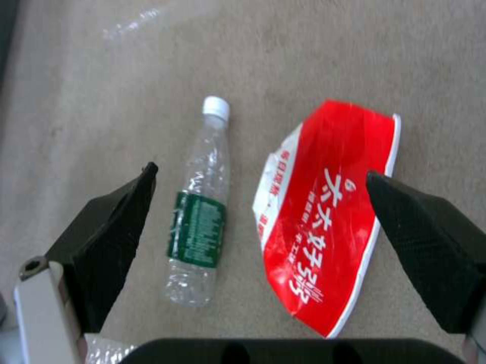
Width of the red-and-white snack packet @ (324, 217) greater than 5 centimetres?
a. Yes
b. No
a

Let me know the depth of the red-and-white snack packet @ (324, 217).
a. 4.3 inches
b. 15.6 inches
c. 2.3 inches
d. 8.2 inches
d

